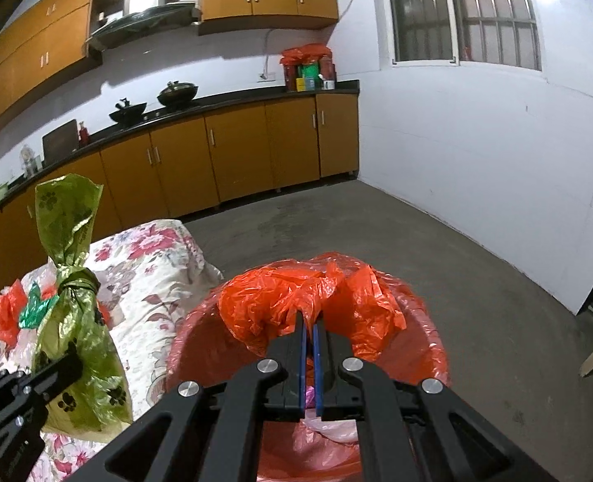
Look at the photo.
the spot at pixel x=214, y=229/the spot at pixel x=262, y=196 farther from lens:
The spot at pixel x=262, y=196.
less depth (the spot at pixel x=347, y=70 vs the crumpled orange plastic bag at x=269, y=301):
The crumpled orange plastic bag at x=269, y=301.
the red bin at x=430, y=346 ↔ the spot at pixel x=454, y=314 distance:
0.8 metres.
Euclidean distance the spot at pixel x=197, y=200 to the spot at pixel x=277, y=103:
0.9 metres.
